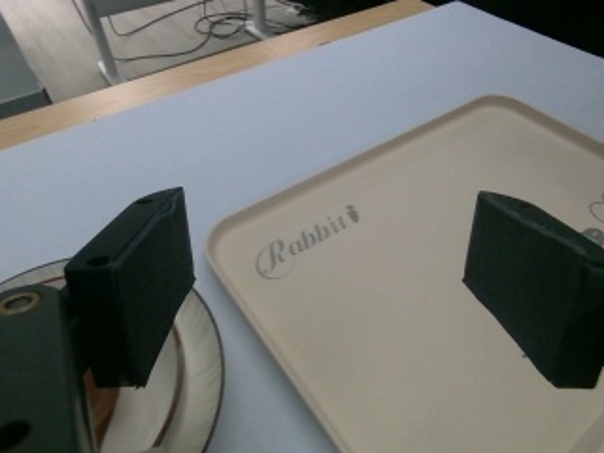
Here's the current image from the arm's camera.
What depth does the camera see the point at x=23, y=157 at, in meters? 0.398 m.
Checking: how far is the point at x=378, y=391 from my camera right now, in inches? 9.8 in.
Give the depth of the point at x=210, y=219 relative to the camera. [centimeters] 34.4 cm.
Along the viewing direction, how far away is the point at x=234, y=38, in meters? 2.110 m.
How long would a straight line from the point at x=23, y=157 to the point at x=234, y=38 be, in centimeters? 193.7 cm.
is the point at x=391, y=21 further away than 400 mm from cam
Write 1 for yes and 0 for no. 1
